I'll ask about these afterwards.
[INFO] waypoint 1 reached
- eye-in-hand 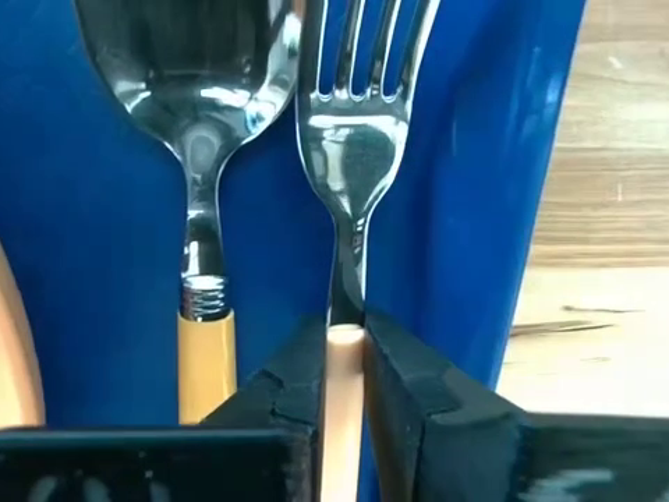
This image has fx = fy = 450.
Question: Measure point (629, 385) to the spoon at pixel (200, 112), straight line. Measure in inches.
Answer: About 6.1 inches apart.

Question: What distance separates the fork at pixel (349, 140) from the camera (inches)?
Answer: Depth: 3.7 inches.

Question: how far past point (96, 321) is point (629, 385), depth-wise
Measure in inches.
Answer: I'd say 1.6 inches.

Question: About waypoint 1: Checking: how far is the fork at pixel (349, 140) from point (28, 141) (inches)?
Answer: Close to 2.8 inches.

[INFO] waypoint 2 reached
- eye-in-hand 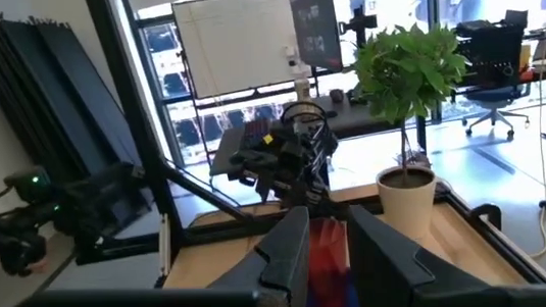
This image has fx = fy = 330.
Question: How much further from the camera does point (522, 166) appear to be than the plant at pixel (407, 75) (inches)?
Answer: By about 82.0 inches.

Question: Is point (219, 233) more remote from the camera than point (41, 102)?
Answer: Nope

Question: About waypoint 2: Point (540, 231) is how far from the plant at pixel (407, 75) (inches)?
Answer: Estimated: 81.2 inches.

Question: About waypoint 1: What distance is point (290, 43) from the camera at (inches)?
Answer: The depth is 3.4 inches.

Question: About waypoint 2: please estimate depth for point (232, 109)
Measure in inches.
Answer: Roughly 140.3 inches from the viewpoint.

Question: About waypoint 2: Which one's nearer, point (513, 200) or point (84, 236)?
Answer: I'd say point (84, 236).

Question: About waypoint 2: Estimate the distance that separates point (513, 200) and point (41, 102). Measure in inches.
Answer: It's about 140.1 inches.

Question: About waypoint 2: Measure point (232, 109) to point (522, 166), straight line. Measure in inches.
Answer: Close to 109.0 inches.

